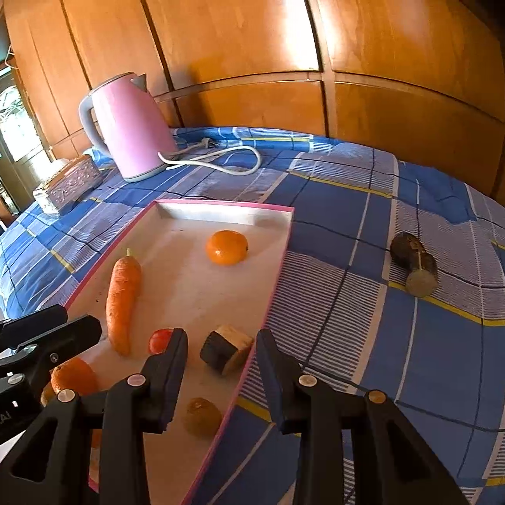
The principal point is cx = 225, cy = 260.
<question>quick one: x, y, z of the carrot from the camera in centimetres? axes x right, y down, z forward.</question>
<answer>[-8.9, 2.6, 20.3]</answer>
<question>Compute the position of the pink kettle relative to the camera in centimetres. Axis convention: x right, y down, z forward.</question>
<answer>[-17.2, -28.3, 39.1]</answer>
